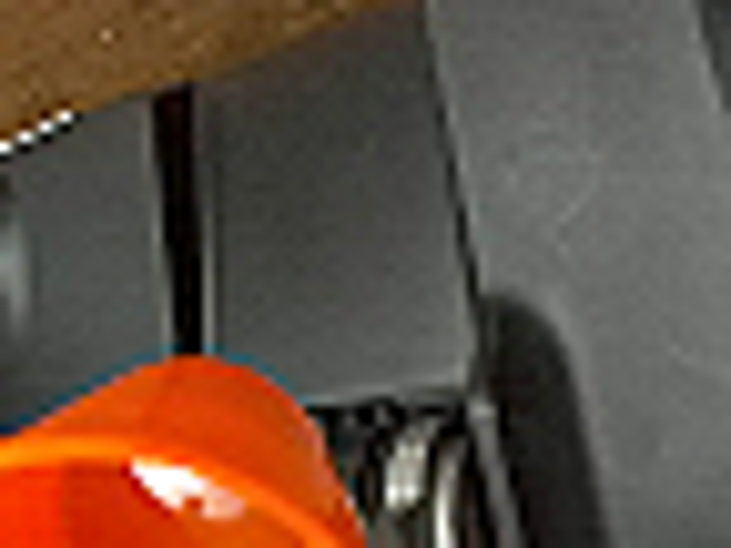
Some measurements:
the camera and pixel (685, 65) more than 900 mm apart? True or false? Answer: False.
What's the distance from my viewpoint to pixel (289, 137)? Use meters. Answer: ~0.59 m.
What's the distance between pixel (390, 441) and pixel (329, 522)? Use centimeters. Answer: ~30 cm.
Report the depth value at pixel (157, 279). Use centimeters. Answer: ~57 cm.
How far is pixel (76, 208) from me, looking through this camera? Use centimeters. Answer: ~61 cm.
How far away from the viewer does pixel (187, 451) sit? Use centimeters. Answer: ~11 cm.
